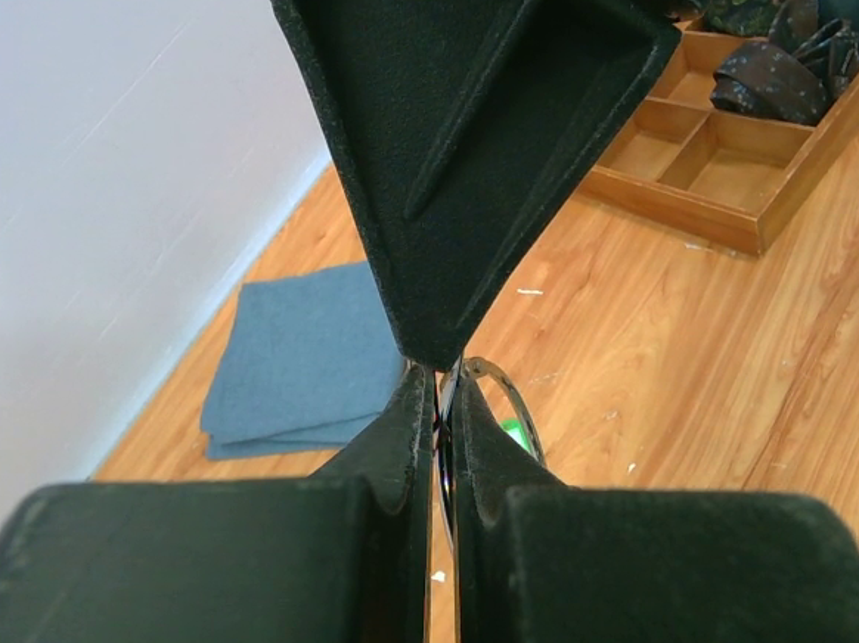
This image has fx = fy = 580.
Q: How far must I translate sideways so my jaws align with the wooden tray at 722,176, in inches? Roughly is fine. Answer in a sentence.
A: It's 9 in to the right.
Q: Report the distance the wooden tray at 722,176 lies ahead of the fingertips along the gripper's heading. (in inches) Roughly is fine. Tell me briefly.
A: Looks like 13 in.
